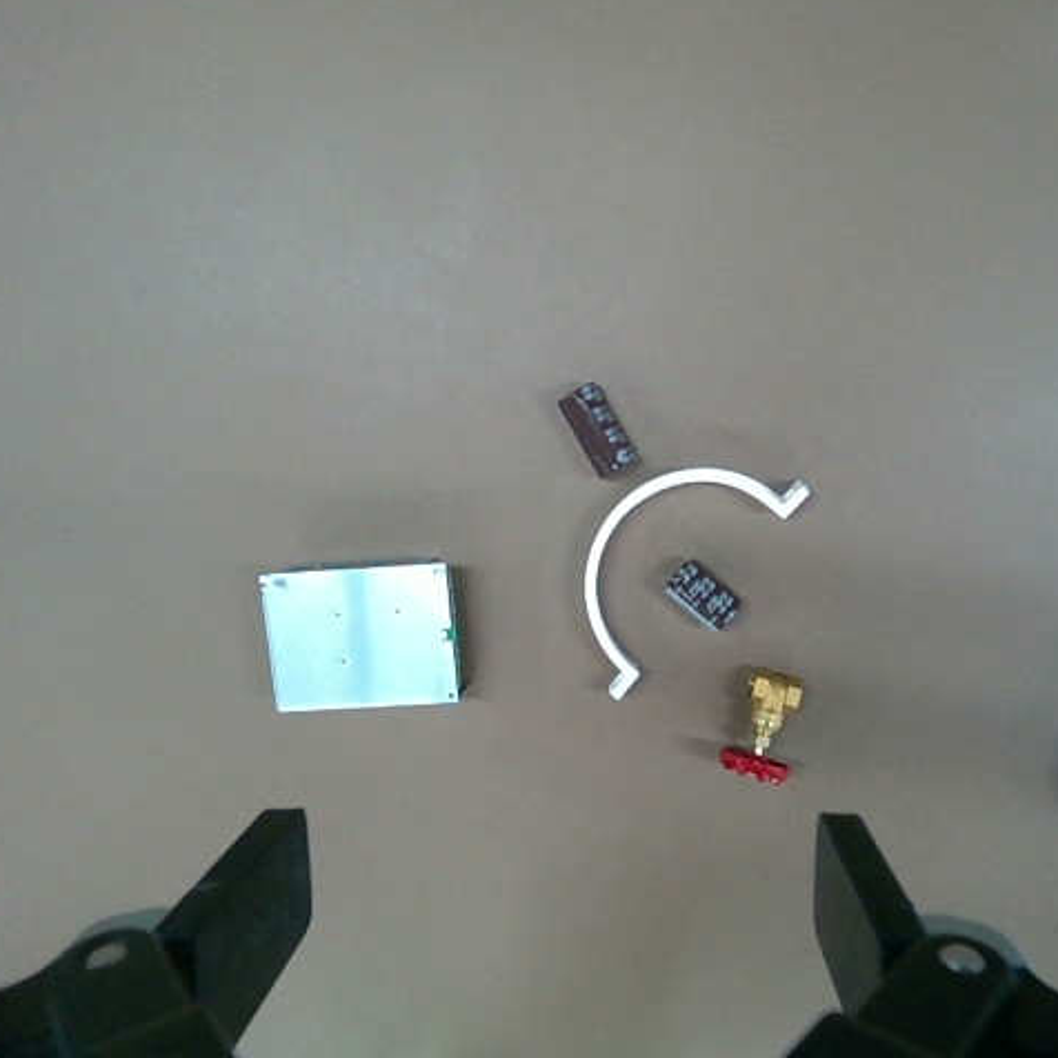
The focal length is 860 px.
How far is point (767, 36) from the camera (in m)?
0.568
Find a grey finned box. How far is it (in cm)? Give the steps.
Position in the image: (365, 636)
Opposite edges: (268, 640), (457, 630)
Span in pixels = sqrt((457 - 268)^2 + (640 - 630)^2) = 189 px
Real span ≈ 13.1 cm
Depth = focal length * real span / span in pixels = 860 * 13.1 / 189 = 59.6 cm
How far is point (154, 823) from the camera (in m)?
0.650
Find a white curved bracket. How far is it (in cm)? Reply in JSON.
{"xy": [783, 503], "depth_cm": 58.8}
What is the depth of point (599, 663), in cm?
62.8
